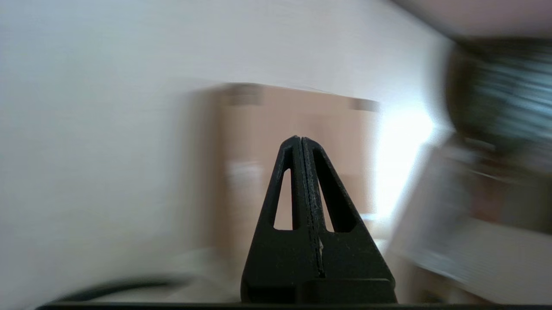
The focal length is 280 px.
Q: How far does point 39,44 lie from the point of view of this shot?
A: 0.498 meters
